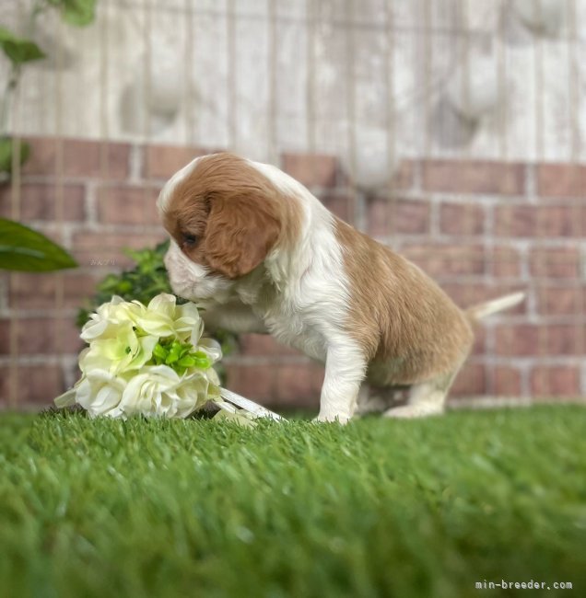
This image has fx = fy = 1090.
(1) Estimate the brown and white puppy @ 312,283's real width, not how big it looks in the image. Answer in a sentence.
Solution: The true width of the brown and white puppy @ 312,283 is 10.2 centimetres.
(2) How far would I have to move to get from the brown and white puppy @ 312,283 to the bouquet @ 150,363 in a straight line? Answer in a sentence.
Solution: Measured point to point, the brown and white puppy @ 312,283 and the bouquet @ 150,363 are 13.8 centimetres apart.
